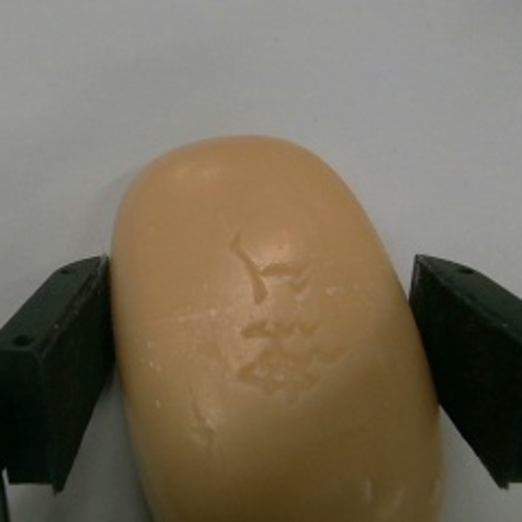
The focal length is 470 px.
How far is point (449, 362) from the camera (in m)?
0.082
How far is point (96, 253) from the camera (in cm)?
11.4
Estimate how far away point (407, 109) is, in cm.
13.6
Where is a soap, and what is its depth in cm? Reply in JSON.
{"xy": [283, 405], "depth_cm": 6.9}
